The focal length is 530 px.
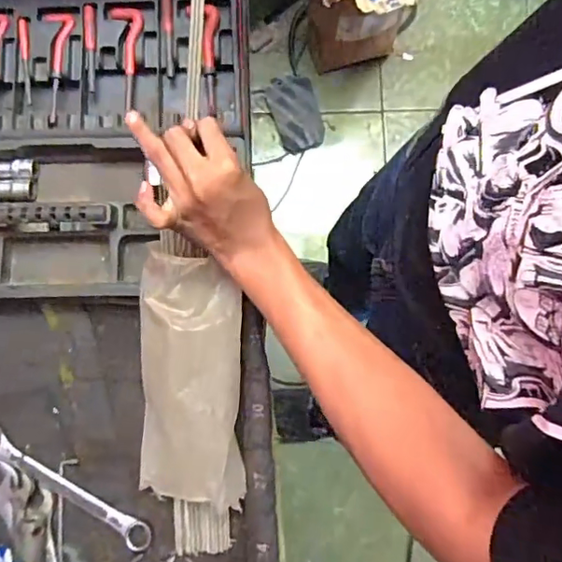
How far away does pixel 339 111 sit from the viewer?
1327 millimetres

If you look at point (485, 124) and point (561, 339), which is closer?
point (561, 339)

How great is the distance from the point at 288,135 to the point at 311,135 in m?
0.058

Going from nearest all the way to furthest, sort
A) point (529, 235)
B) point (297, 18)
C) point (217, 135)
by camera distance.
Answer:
point (529, 235) → point (217, 135) → point (297, 18)

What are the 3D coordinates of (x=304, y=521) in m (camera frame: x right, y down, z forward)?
(0.045, 0.528, 1.294)

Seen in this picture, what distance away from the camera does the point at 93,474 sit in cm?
53.0

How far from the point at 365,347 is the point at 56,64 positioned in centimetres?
42.1

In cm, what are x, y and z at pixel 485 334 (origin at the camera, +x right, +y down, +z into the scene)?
(12.4, 3.0, 34.5)

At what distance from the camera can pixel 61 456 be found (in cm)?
52.7

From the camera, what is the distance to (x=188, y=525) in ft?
1.723

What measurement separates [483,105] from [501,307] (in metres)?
0.123

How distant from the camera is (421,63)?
1.326 metres

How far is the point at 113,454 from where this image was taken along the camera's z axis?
53.4 centimetres

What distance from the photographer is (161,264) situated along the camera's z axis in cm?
46.2

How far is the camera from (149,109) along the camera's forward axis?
1.744ft

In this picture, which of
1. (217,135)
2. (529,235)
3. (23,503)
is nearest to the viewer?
(529,235)

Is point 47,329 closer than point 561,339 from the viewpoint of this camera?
No

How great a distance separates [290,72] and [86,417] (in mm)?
1050

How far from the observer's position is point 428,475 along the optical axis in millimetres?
350

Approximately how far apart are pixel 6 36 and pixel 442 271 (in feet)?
1.641

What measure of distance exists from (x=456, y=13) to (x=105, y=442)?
1.312 m

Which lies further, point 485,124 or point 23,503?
point 23,503

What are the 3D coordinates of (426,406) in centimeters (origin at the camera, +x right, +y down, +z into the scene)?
(9.3, 7.9, 37.3)
